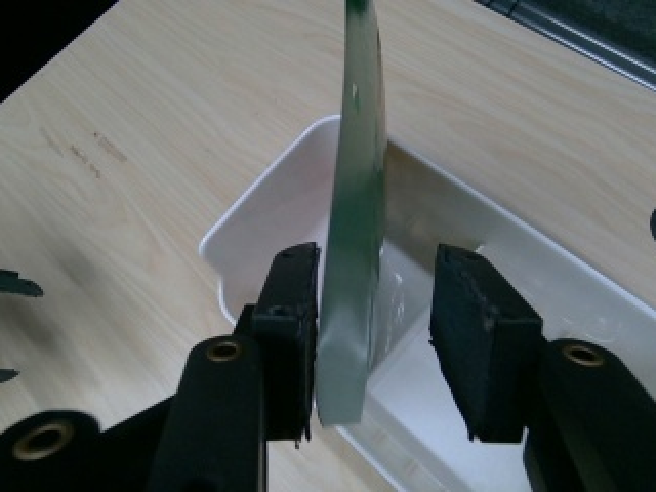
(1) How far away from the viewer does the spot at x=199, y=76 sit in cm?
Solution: 42.0 cm
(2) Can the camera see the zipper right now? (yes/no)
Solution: no
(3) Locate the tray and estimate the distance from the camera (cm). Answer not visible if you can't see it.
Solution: x=240, y=232, 27.3 cm
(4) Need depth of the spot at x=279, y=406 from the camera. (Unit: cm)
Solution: 7.7 cm
